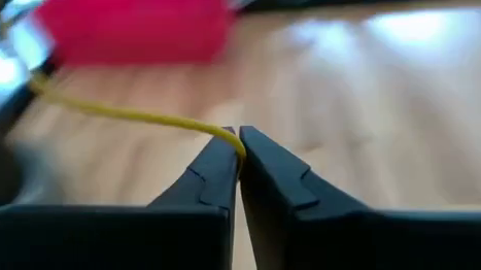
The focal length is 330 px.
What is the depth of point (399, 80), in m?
0.405
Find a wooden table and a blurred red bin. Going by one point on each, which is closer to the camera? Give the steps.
Wooden table: pixel (401, 95), depth ≈ 38.6 cm
Blurred red bin: pixel (138, 23), depth ≈ 47.7 cm
Comparison: 38.6 < 47.7
Closer to the camera: wooden table
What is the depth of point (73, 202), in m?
0.352
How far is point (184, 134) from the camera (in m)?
0.400
